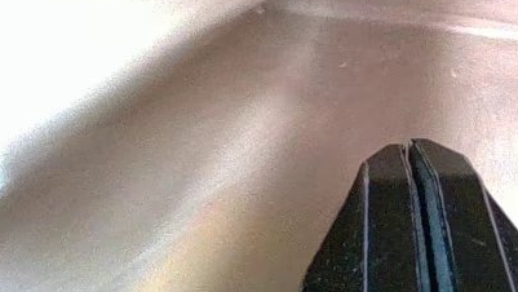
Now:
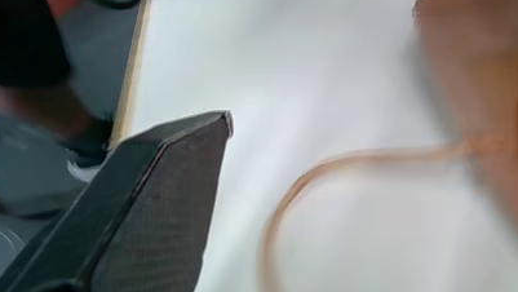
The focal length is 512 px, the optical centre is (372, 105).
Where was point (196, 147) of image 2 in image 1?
on the gripper
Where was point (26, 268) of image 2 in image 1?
on the gripper
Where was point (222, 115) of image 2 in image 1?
on the gripper
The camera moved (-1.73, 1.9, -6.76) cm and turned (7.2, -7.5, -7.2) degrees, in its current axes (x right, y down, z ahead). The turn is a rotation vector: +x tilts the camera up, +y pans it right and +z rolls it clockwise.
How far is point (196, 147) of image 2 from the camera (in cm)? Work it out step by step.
Same point in image 1: it moves with the camera, so can't triangulate
Estimated depth ≈ 8.4 cm
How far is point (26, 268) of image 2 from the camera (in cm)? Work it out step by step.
Same point in image 1: it moves with the camera, so can't triangulate
Estimated depth ≈ 5.6 cm
